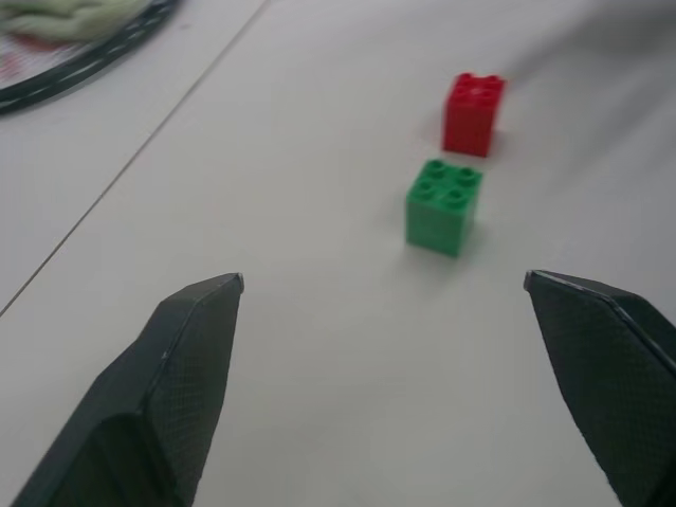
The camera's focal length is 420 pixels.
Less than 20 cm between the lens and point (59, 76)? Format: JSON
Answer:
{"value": false}
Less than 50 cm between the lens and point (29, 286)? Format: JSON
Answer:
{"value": true}
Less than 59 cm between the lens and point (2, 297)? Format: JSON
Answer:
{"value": true}
